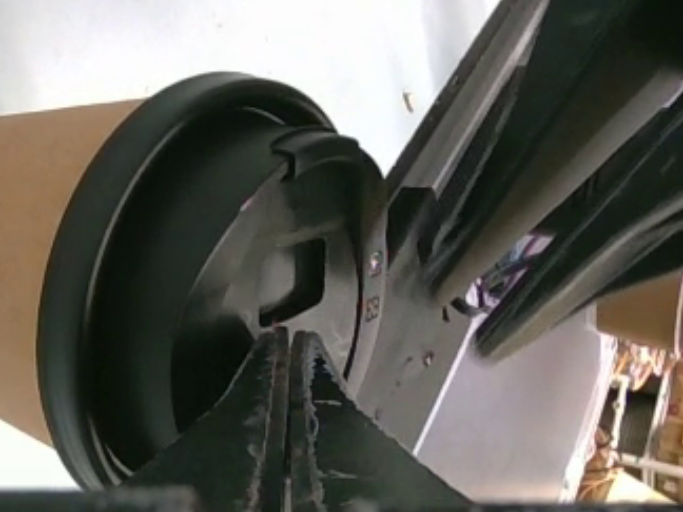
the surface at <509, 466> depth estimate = 693 millimeters
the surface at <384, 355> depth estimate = 447 millimeters
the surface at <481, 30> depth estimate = 533 millimeters
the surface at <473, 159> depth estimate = 515 millimeters
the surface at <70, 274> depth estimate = 128 millimeters
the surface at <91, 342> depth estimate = 131 millimeters
